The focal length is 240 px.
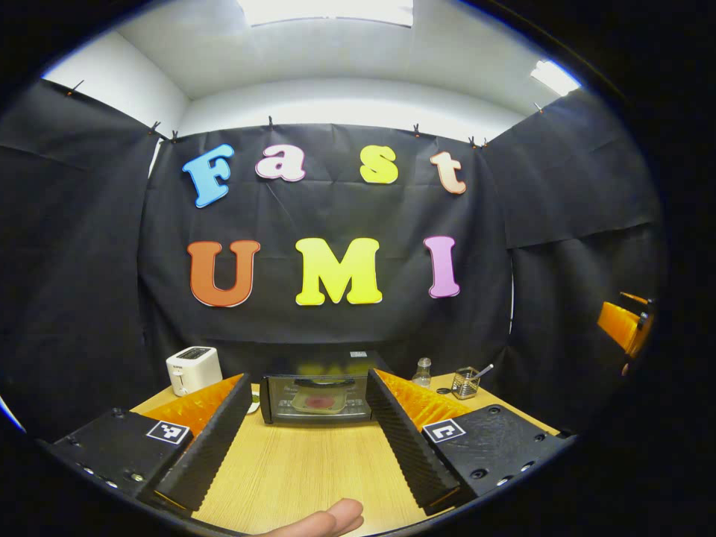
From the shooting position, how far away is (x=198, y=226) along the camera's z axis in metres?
0.809

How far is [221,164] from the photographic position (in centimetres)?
86.3

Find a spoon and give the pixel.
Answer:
(486,370)

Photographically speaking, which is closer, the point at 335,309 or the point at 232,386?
the point at 232,386

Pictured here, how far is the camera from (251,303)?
2.689 ft

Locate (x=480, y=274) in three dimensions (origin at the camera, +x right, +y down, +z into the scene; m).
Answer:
(0.564, 0.025, 0.988)

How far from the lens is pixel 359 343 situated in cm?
86.4

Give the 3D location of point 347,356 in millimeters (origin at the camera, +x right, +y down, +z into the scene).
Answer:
(-23, 293, 662)

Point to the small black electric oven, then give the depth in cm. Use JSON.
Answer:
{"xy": [314, 399], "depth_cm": 49.6}

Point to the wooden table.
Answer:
(299, 476)

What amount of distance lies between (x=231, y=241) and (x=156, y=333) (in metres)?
0.572

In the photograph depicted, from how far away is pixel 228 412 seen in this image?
0.083 m

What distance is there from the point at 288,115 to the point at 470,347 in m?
1.696

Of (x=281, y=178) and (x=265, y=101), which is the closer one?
(x=281, y=178)

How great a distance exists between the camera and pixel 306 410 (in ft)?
1.635

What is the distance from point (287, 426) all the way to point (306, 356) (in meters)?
0.246

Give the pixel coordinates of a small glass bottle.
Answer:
(424,371)

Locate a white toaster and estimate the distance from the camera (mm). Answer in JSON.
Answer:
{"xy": [193, 369], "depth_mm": 510}

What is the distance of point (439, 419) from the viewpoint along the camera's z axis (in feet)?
0.265

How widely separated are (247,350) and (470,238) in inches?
43.06

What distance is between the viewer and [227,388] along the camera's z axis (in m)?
0.103

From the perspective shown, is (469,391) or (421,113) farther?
(421,113)
